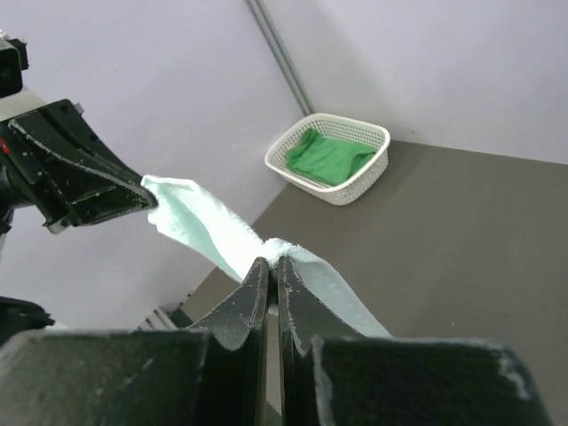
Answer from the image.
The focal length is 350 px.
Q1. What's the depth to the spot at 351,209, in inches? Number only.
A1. 33.8

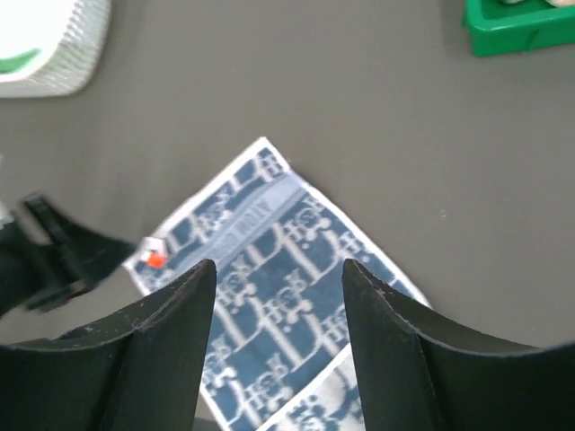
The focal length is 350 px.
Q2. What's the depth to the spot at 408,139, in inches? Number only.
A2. 15.1

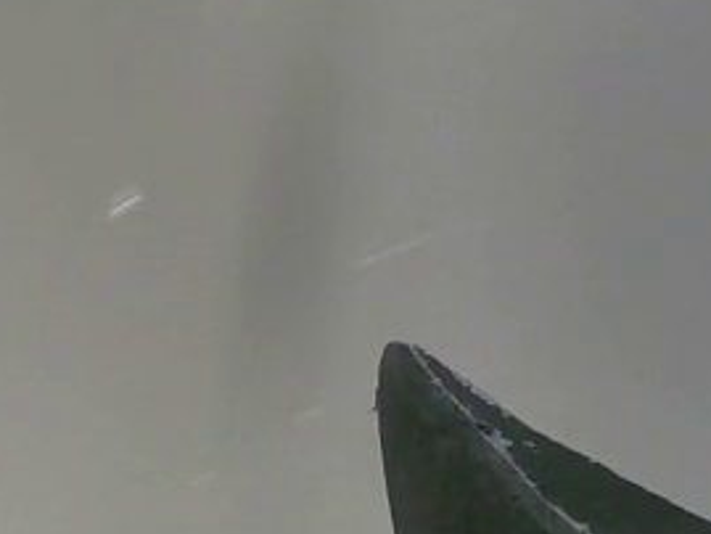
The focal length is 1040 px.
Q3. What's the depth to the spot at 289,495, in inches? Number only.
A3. 11.3

